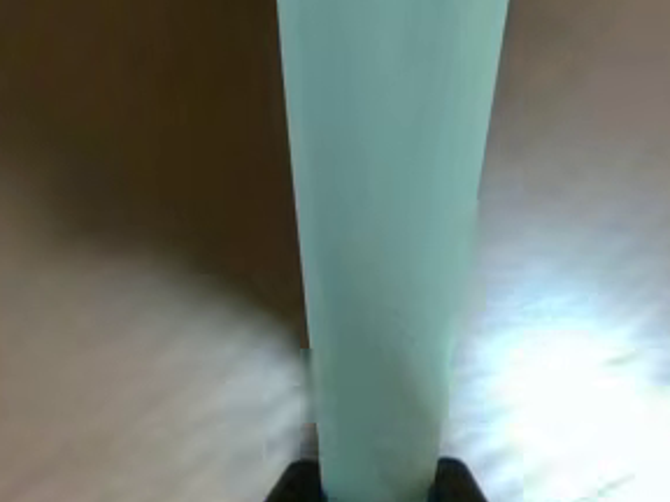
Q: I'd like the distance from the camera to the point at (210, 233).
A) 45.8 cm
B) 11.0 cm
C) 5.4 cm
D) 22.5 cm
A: B) 11.0 cm
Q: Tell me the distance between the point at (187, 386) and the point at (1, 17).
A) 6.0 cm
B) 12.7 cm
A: A) 6.0 cm
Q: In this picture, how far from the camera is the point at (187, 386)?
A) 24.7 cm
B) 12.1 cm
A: B) 12.1 cm
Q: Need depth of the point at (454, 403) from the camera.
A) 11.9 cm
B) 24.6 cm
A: A) 11.9 cm
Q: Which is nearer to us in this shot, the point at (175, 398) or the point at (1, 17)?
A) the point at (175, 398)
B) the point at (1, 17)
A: B) the point at (1, 17)
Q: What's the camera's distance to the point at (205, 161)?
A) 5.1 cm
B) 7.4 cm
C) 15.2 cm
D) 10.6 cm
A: D) 10.6 cm
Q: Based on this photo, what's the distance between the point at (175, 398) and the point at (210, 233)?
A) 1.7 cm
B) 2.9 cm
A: B) 2.9 cm
